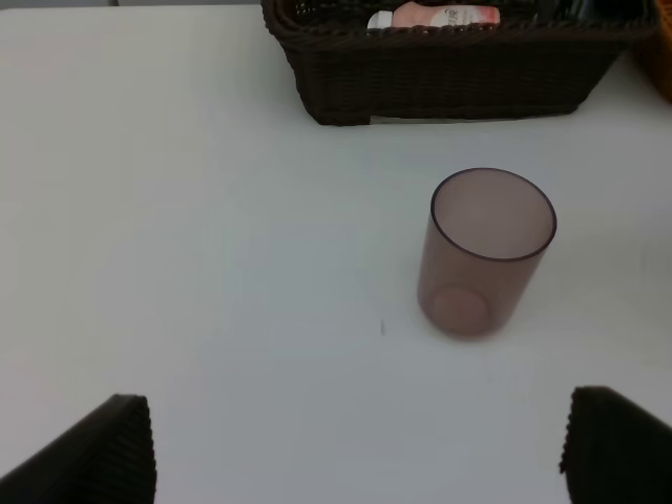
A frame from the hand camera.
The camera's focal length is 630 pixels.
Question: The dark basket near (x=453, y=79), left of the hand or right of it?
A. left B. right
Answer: B.

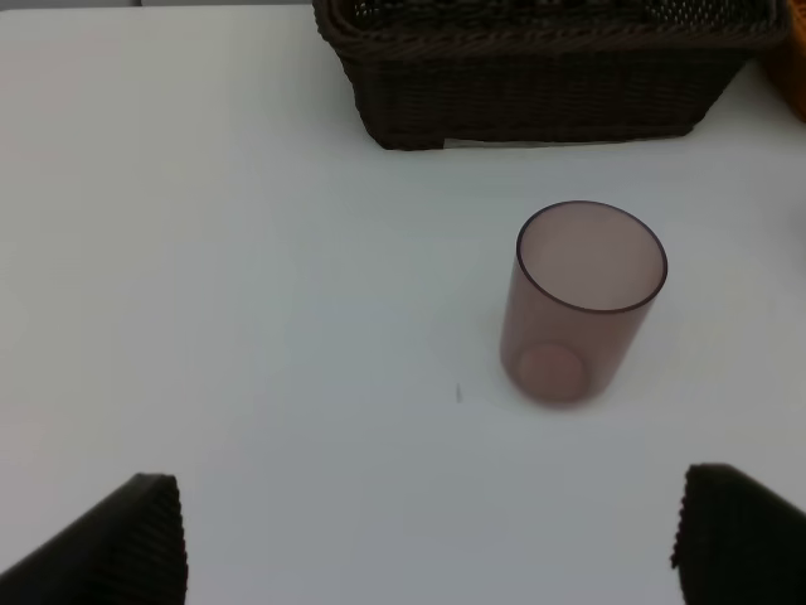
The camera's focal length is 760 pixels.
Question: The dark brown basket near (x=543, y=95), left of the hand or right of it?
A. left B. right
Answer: B.

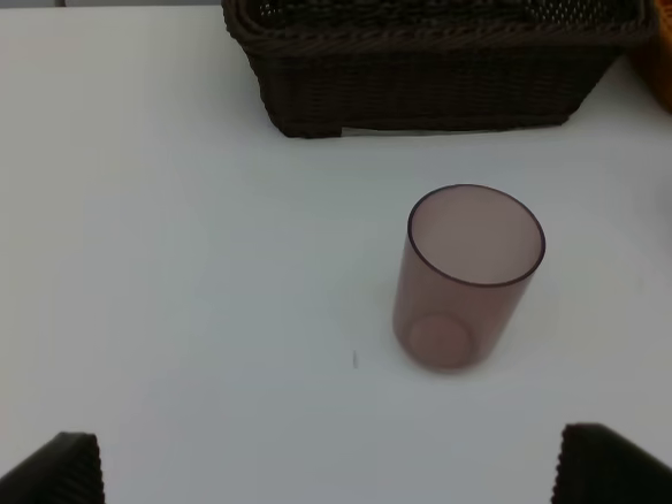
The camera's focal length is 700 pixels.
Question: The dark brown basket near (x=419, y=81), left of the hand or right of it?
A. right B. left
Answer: A.

